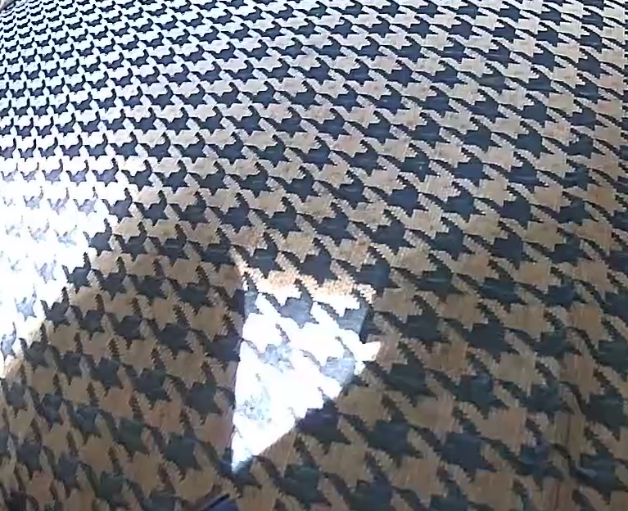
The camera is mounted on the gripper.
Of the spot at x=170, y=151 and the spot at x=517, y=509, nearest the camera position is the spot at x=517, y=509.
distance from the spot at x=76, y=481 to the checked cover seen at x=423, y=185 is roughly 7.5 inches
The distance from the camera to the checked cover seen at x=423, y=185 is 10.5 inches.
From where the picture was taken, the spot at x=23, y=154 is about 15.2 inches away.
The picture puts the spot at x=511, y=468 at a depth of 6.8 inches.
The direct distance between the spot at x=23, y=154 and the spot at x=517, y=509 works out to 14.8 inches.
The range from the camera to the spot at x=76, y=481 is 8.4 inches.
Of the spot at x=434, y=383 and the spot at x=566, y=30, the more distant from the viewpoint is the spot at x=566, y=30.
